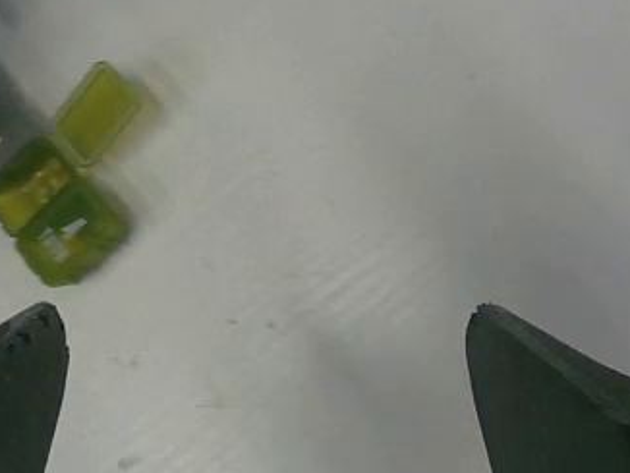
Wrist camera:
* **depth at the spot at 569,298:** 296 millimeters
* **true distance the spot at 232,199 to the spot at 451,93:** 102 millimeters
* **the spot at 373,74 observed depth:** 320 millimeters
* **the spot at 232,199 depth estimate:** 324 millimeters
